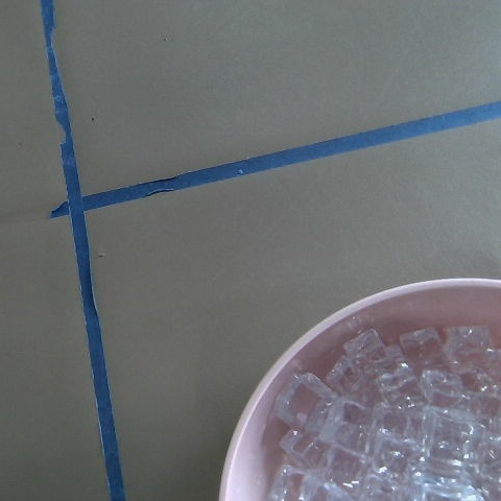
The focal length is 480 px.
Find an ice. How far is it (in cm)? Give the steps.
Location: (306, 397)
Endpoints: (289, 424), (318, 379)
Span in pixels = sqrt((318 - 289)**2 + (424 - 379)**2) = 54 px
Physical span ~ 2.8 cm
Depth = focal length * physical span / span in pixels = 480 * 2.8 / 54 = 24.9 cm
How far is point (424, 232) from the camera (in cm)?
29.5
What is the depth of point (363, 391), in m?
0.251
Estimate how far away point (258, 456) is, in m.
0.249
